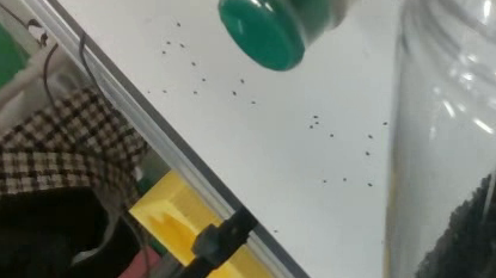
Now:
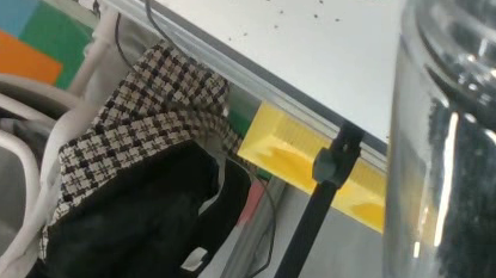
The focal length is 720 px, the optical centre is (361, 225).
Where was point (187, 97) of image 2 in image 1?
[100, 145]
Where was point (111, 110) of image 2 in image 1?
[17, 134]
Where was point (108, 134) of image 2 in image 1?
[5, 156]
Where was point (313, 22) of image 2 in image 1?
[231, 98]
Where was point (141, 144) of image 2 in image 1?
[36, 176]
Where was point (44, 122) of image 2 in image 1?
out of view
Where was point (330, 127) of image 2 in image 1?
[225, 207]
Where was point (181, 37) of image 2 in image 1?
[105, 80]
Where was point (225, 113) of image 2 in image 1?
[136, 175]
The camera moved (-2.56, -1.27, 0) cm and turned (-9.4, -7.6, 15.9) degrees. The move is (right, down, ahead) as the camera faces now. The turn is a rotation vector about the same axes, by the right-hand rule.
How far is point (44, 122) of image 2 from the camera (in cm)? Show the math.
Same point in image 1: out of view, so can't triangulate
Depth ≈ 126.6 cm
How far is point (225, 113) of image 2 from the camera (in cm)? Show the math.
Same point in image 1: (136, 175)
Lens distortion: small
Without the rotation = (136, 175) rotated by (9.4, 7.6, -15.9) degrees = (212, 109)
Shift in x = 212 − 225 = -13 px
Pixels from centre = 212 − 361 = -149 px
Depth = (focal length × move right − pixels from centre × move ahead) ÷ shift = (720 × (-2.56) − (-149) × 0) ÷ (-13) = (-1843.2 − 0) ÷ (-13) = -1843.2 ÷ (-13) = 141.8 cm
